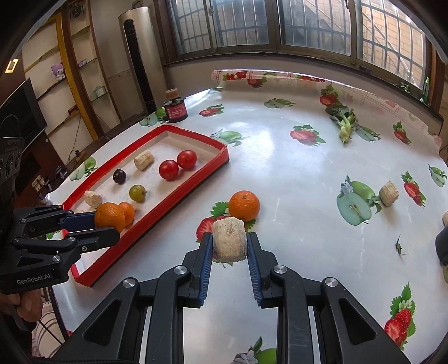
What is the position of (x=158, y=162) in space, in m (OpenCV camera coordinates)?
(-0.130, -0.057, 0.301)

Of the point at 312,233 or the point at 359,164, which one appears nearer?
the point at 312,233

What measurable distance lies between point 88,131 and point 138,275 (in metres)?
2.161

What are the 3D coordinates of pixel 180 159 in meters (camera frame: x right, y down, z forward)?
(-0.074, -0.051, 0.258)

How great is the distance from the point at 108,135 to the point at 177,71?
1.059 metres

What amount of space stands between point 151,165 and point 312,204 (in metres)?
0.280

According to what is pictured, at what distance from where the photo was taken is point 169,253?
18.4cm

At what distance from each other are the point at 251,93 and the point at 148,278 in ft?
1.932

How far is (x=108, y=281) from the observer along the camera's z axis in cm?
16.0

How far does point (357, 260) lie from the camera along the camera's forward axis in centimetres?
14.6

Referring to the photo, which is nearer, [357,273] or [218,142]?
[357,273]

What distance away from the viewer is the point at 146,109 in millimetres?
1700

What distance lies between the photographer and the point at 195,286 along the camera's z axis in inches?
2.83

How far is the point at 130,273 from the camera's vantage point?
16.8 centimetres

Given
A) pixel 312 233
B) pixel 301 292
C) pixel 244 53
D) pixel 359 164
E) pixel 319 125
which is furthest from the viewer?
pixel 244 53

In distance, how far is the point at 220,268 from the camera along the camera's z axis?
168mm

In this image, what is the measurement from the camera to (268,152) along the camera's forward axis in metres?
0.284
